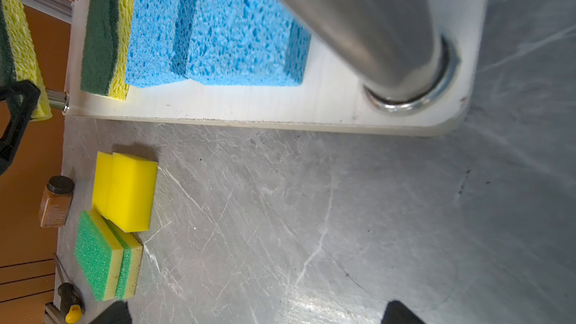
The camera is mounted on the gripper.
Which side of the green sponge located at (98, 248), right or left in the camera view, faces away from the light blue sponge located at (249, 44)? left
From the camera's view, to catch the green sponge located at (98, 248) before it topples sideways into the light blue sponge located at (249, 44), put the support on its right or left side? right
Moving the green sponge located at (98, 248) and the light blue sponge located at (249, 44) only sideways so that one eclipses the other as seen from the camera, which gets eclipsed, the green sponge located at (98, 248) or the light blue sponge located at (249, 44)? the green sponge
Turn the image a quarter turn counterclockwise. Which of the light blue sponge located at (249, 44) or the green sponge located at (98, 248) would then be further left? the light blue sponge
